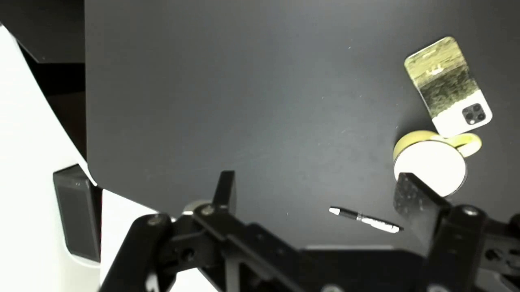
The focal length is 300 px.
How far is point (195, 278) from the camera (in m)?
0.808
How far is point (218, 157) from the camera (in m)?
0.648
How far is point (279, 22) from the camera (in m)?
0.522
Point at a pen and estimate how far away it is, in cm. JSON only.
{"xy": [365, 220], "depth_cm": 58.1}
